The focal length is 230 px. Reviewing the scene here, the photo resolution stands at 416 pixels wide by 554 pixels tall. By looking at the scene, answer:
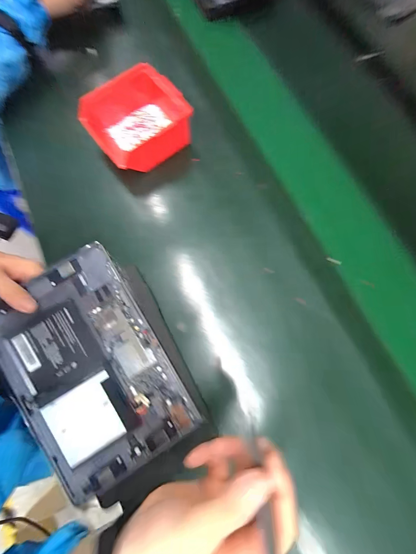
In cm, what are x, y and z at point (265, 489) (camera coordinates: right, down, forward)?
(3.7, 14.1, 17.1)

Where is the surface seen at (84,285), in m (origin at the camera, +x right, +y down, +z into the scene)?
(-0.158, 0.008, 0.288)

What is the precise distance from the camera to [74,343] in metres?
0.28

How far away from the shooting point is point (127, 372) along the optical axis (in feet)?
0.95

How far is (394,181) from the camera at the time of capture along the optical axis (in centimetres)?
75.4

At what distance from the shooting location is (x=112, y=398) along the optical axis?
0.29 m

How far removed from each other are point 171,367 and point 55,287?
17.5 centimetres

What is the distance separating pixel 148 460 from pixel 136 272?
222 millimetres

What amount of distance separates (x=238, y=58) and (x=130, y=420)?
799mm

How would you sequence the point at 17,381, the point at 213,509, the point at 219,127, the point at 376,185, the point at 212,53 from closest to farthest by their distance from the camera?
the point at 213,509, the point at 17,381, the point at 219,127, the point at 212,53, the point at 376,185

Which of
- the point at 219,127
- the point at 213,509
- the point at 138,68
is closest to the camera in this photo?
the point at 213,509

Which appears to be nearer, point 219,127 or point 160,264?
point 219,127

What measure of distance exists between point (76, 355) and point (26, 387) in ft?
0.21

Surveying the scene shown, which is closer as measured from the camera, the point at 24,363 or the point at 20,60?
the point at 24,363

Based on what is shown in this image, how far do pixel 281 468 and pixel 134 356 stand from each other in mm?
186

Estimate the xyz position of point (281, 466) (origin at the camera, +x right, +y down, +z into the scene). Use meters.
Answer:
(0.052, 0.137, 0.185)

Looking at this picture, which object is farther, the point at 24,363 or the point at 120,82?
the point at 120,82

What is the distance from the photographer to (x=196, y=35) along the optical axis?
1.672ft

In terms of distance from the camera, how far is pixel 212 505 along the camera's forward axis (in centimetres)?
17.7

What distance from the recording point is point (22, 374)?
0.904ft

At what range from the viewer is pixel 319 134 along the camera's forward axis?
0.64 m

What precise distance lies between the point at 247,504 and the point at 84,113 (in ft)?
1.61

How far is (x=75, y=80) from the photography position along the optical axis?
444mm
